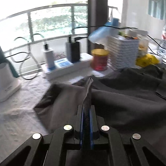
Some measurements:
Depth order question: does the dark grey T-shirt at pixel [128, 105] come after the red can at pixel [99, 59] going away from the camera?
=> no
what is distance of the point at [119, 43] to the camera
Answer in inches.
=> Its depth is about 10.4 inches.
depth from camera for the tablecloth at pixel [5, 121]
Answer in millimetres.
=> The camera is 171 millimetres from the tablecloth at pixel [5, 121].
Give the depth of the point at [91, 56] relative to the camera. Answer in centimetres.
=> Somewhere near 36.9 centimetres.
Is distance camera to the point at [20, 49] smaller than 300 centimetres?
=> yes
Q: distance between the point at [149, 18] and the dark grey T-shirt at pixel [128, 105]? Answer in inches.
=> Looks like 84.5 inches.
